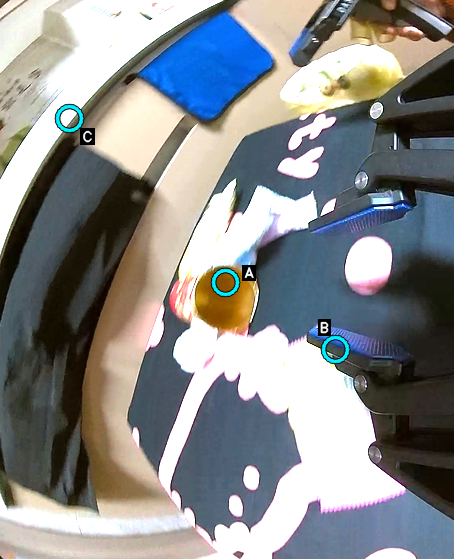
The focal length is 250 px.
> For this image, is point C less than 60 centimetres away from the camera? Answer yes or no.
yes
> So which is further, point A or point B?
point A
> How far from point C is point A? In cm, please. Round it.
roughly 34 centimetres
